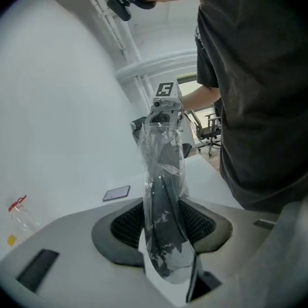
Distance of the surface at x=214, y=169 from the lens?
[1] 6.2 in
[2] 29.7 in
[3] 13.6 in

3

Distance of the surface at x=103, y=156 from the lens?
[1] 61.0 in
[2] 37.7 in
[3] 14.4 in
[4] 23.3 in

4

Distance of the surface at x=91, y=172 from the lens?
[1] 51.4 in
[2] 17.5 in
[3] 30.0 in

2

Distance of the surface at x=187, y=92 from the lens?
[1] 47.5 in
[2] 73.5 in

2

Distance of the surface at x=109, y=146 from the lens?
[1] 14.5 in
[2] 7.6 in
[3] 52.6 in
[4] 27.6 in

4

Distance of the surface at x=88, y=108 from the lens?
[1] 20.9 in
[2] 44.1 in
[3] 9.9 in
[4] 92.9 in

1

